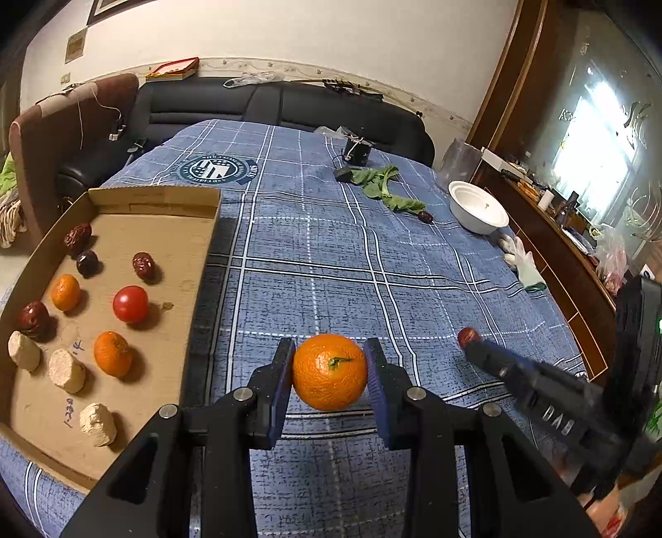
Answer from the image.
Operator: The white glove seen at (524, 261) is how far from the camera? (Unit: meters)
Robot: 0.393
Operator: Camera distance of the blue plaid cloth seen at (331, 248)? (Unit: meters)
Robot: 0.295
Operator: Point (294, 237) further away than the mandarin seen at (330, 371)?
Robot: yes
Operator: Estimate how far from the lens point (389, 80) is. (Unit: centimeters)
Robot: 115.2
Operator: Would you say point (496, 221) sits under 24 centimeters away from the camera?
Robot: no
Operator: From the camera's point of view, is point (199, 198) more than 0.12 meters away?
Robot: yes
